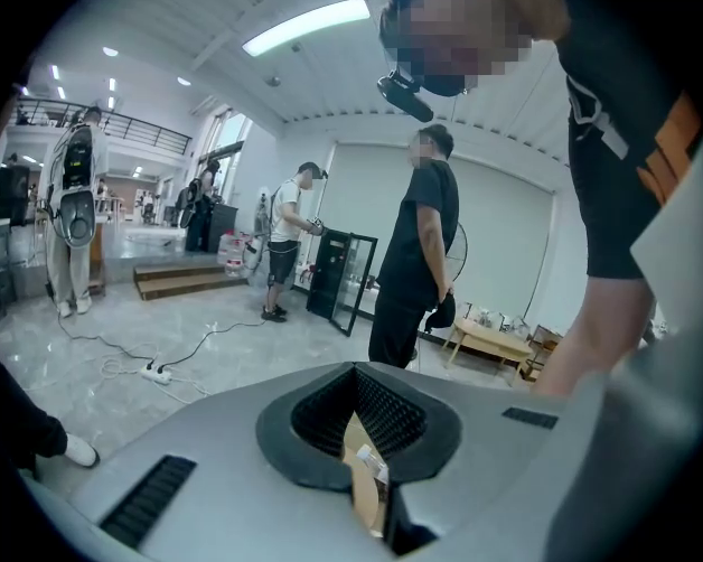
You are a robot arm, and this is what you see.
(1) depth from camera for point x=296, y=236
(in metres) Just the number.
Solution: 1.55
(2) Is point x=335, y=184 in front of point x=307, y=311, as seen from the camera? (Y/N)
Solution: N.
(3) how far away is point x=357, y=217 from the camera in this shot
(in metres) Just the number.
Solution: 2.45
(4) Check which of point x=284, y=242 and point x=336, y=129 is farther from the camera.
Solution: point x=336, y=129
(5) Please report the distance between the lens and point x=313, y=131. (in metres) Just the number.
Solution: 2.37
